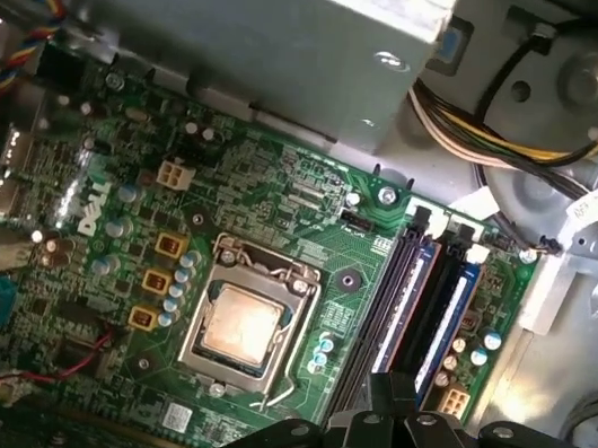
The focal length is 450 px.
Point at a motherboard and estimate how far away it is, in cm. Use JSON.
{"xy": [207, 279], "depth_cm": 20.5}
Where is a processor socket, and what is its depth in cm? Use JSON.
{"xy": [261, 293], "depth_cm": 20.6}
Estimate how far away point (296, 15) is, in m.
0.07
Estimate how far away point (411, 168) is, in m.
0.21
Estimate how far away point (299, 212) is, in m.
0.21
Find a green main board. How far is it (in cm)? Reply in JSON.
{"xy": [261, 189], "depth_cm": 20.5}
